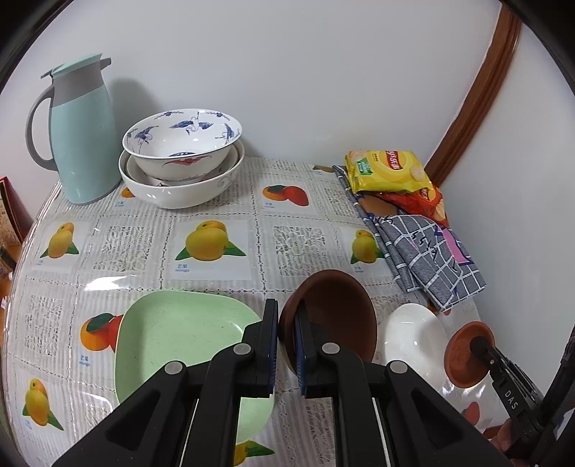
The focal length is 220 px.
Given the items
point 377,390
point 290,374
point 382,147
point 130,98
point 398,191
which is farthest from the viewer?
point 382,147

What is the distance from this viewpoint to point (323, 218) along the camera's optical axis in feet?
1.183

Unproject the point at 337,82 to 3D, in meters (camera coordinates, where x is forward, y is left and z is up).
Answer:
(0.336, -0.106, 0.332)

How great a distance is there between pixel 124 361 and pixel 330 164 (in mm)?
537

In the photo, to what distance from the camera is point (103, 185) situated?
0.261 meters

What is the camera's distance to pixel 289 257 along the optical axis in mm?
299

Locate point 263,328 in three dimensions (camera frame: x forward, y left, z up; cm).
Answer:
(9.2, 0.9, -3.4)

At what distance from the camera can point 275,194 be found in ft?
1.216

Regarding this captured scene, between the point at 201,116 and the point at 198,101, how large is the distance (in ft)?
0.126

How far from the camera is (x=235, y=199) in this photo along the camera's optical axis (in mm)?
337

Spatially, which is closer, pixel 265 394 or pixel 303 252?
pixel 265 394

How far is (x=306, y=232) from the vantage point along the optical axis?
12.97 inches

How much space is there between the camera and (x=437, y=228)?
1.228 feet

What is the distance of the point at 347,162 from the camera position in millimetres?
440

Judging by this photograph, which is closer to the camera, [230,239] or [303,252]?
[230,239]

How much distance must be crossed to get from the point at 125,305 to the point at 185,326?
8.2cm

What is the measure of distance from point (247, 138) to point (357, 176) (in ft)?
0.760

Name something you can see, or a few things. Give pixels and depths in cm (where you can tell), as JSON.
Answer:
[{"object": "terracotta bowl", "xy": [467, 354]}, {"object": "white bowl", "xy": [413, 338], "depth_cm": 24.3}, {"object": "folded checked cloth", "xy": [431, 252], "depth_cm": 35.4}, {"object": "pale blue jug", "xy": [79, 133]}, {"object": "pale green square plate", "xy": [173, 334], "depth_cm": 18.7}, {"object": "dark brown bowl", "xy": [334, 309], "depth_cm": 13.7}]
